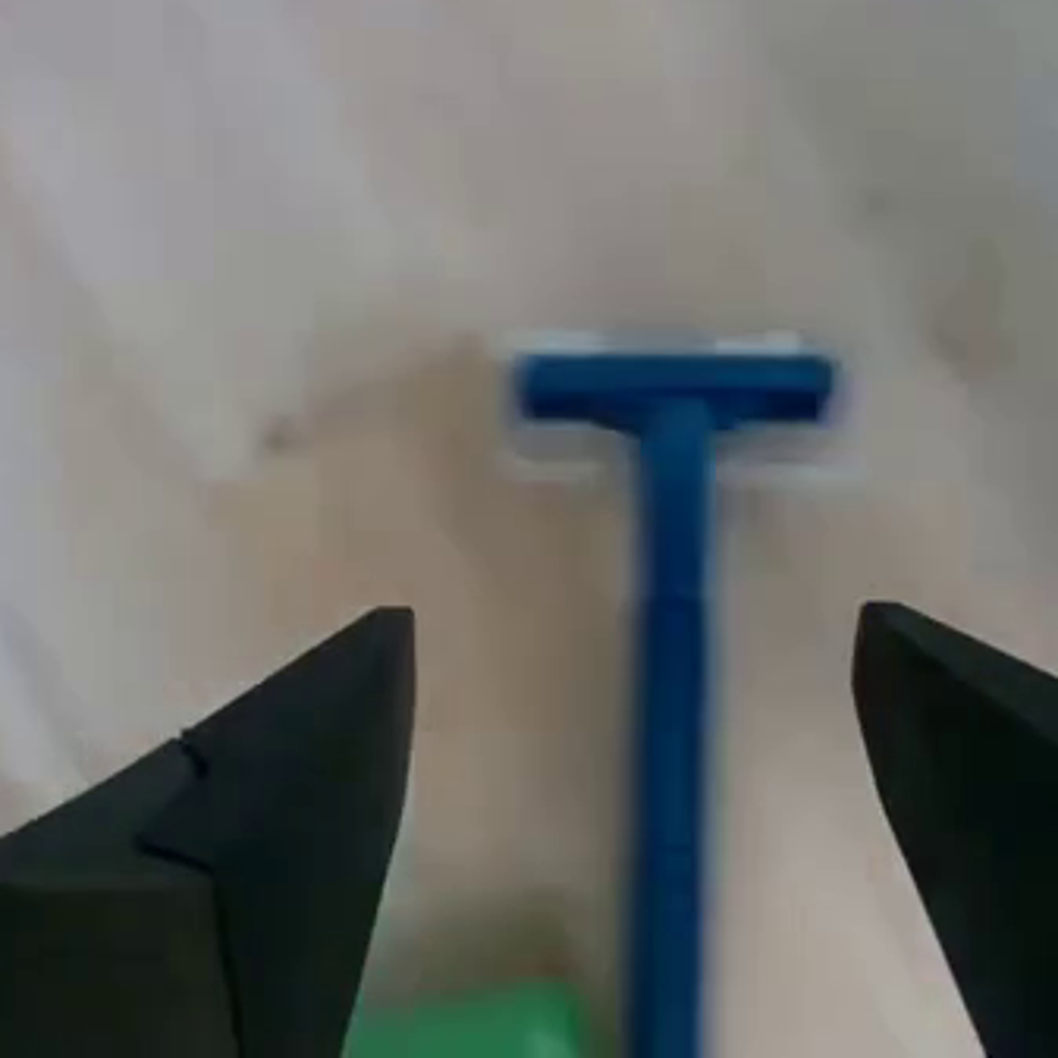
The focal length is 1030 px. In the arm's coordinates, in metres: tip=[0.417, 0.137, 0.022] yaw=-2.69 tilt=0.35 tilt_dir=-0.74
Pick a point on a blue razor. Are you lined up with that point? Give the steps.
Blue razor: at (667, 557)
Where the gripper would land: (665, 626)
Gap right in the picture: about 0.000 m
Gap up in the picture: about 0.009 m
Picture right, in the arm's axes = (cos(yaw), sin(yaw)) = (cos(-2.69), sin(-2.69)) = (-0.900, -0.436)
Picture up, in the arm's axes = (-sin(yaw), cos(yaw)) = (0.436, -0.900)
Move = gap right * picture right + gap up * picture up = 0.000 * (-0.900, -0.436) + 0.009 * (0.436, -0.900) = (0.004, -0.008) m
Goal = tip + move = (0.417, 0.137) + (0.004, -0.008) = (0.421, 0.129) m
Distance to move = sqrt(0.004^2 + (-0.008)^2) = 0.009 m
Lined up (within 0.02 m)? 0.009 < 0.02, so yes
